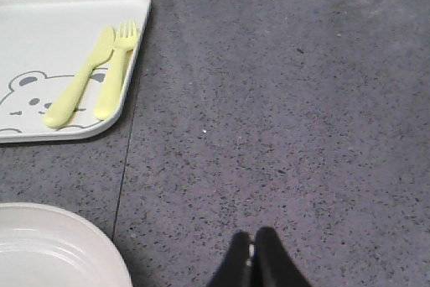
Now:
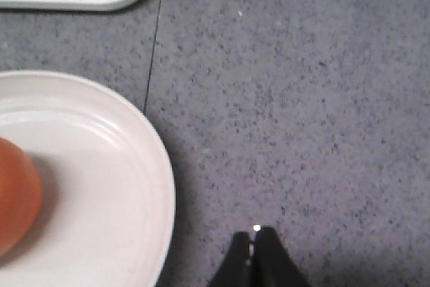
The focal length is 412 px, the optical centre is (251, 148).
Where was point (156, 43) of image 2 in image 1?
[126, 165]
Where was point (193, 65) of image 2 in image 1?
[160, 182]
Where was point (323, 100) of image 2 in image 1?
[283, 205]
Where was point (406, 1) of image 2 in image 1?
[352, 109]
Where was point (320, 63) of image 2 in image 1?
[279, 170]
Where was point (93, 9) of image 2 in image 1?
[68, 138]
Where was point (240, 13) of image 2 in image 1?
[204, 131]
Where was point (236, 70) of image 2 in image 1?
[201, 184]
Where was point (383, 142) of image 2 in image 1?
[343, 243]
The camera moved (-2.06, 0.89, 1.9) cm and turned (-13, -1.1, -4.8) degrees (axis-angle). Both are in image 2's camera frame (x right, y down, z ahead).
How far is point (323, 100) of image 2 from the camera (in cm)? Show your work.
Match in image 1: (283, 205)
Lens distortion: small
Without the rotation = (283, 205) rotated by (13, 1.1, 4.8) degrees = (290, 114)
Parallax in x = 290 - 323 = -33 px
Pixels from centre = 290 - 251 = 39 px
Depth = (focal length * move right - pixels from centre * move ahead) / parallax = (412 * (-2.06) - 39 * 1.9) / (-33) = (-848.72 - 74.1) / (-33) = -922.82 / (-33) = 28.0 cm
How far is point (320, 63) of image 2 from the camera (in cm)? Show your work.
Match in image 1: (279, 170)
Lens distortion: small
Without the rotation = (279, 170) rotated by (13, 1.1, 4.8) degrees = (289, 79)
Parallax in x = 289 - 320 = -31 px
Pixels from centre = 289 - 251 = 38 px
Depth = (focal length * move right - pixels from centre * move ahead) / parallax = (412 * (-2.06) - 38 * 1.9) / (-31) = (-848.72 - 72.2) / (-31) = -920.92 / (-31) = 29.7 cm
